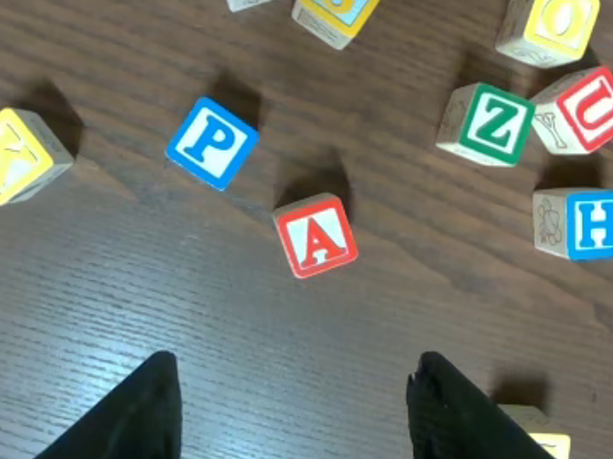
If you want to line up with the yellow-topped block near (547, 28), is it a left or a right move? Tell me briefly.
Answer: Right, as far as I can tell.
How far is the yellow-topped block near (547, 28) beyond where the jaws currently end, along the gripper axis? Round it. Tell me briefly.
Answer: The yellow-topped block near (547, 28): 18 centimeters.
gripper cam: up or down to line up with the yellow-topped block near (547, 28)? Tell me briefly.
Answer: Needs to go up.
